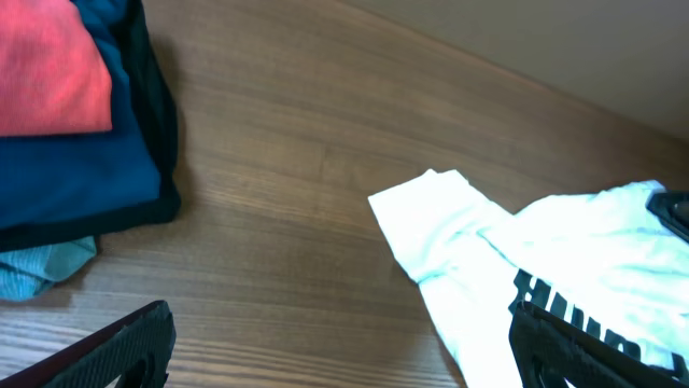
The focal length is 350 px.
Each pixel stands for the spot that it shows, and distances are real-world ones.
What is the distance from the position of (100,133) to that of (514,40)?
0.602 m

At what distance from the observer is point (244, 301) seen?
29.8cm

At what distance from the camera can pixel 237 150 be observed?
359mm

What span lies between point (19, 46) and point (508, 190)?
0.500m

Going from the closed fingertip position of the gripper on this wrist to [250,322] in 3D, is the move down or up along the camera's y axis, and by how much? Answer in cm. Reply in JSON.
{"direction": "down", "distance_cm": 7.3}

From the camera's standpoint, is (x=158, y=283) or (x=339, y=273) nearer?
(x=158, y=283)

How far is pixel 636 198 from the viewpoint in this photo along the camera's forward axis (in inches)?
21.10

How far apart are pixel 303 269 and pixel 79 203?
181mm

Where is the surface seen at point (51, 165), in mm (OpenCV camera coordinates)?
(-171, -17, 201)

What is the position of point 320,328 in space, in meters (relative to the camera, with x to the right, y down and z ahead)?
(-0.022, 0.119, 0.311)

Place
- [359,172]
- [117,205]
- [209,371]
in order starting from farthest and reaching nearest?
1. [359,172]
2. [209,371]
3. [117,205]

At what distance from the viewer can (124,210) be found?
24.7 centimetres

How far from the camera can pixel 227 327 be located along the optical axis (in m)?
0.284

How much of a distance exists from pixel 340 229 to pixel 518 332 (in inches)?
10.81

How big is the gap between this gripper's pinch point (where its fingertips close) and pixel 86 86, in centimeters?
19.4

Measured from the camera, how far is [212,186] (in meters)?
0.332

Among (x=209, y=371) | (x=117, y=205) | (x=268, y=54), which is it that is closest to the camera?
(x=117, y=205)

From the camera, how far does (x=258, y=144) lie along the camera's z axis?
14.60 inches

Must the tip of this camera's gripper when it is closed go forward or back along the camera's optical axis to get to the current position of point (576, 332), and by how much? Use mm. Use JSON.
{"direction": "back", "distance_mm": 22}

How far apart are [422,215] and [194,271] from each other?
24.9cm

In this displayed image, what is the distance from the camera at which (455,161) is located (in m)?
0.469

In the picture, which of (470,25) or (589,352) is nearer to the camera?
(589,352)

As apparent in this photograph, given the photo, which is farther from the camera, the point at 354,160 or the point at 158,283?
the point at 354,160

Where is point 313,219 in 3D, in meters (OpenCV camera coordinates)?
(-0.032, 0.025, 0.355)

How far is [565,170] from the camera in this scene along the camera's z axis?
552 mm

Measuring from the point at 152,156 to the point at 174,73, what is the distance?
17.2 cm

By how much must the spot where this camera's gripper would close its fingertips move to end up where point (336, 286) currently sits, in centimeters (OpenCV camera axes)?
(-0.7, 5.3, 23.8)
